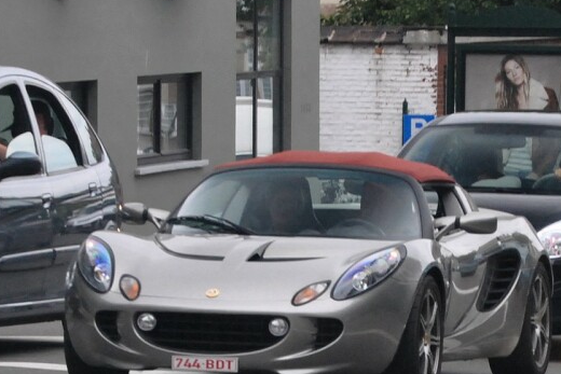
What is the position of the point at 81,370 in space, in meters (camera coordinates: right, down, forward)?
(-0.98, 0.90, 11.81)

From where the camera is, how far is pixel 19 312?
14366 mm

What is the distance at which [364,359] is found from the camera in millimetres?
11385

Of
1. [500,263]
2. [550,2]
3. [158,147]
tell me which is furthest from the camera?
[550,2]

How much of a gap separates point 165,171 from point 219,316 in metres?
22.7

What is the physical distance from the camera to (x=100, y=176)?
1572 cm

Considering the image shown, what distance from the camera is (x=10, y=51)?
29526 mm

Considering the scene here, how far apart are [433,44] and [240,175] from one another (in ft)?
94.0

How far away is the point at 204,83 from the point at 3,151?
2110cm

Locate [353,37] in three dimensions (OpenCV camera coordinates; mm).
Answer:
(1270, -2610, 41978)

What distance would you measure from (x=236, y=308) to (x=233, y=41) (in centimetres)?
2541

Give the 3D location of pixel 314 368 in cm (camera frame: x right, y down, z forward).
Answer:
(16, 85, 1129)

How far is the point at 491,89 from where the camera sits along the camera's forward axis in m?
30.2

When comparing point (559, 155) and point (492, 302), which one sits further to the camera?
point (559, 155)

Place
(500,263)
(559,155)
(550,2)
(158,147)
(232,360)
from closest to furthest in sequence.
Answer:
(232,360) → (500,263) → (559,155) → (158,147) → (550,2)

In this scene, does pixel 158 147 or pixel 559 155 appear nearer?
pixel 559 155

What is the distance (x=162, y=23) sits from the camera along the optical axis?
34.0 m

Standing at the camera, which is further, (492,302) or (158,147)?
(158,147)

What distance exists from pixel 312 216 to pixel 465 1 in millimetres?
33009

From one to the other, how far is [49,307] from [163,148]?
2011 cm

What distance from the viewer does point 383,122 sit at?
138 feet

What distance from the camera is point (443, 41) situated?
40791 millimetres

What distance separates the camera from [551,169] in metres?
16.5
